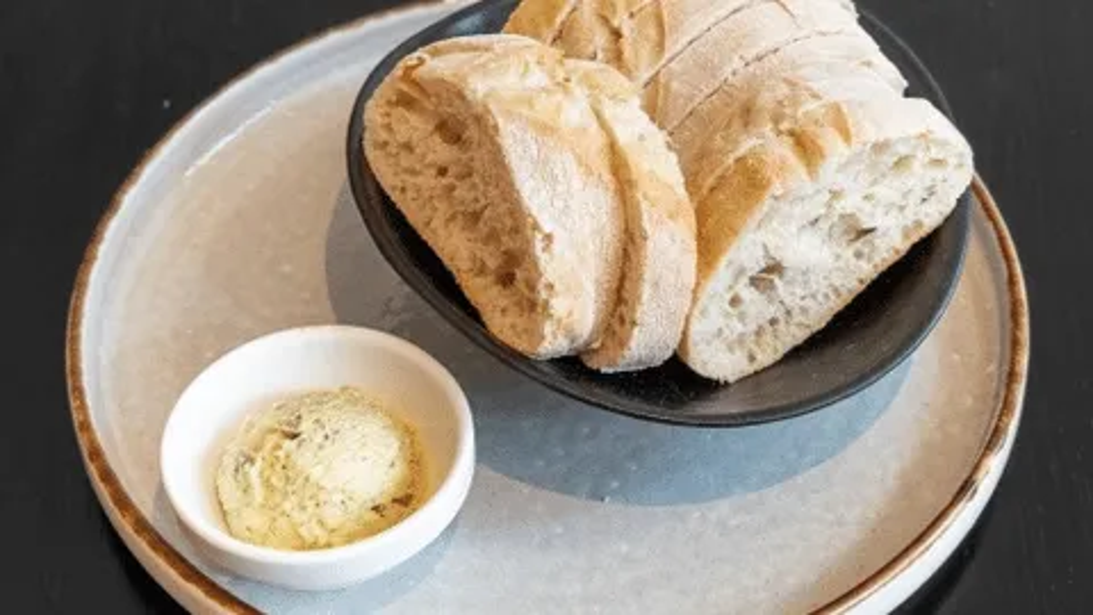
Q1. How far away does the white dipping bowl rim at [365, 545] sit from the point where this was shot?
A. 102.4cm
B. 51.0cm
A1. B

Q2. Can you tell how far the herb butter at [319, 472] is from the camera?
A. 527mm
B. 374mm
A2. A

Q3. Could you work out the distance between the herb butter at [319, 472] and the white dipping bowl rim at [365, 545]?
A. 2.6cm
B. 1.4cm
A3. A

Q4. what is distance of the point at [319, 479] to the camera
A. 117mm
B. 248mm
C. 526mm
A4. C

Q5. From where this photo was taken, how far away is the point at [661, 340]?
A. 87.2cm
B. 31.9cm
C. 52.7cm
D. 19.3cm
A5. C

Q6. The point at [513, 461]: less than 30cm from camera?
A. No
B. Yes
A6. A

